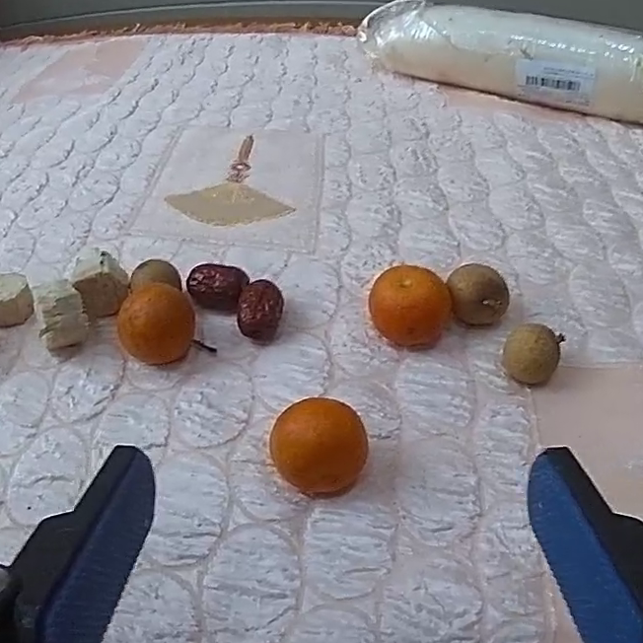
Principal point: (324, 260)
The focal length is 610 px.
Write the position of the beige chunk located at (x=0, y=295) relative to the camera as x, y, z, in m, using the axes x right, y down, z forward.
-0.155, -0.002, 0.257

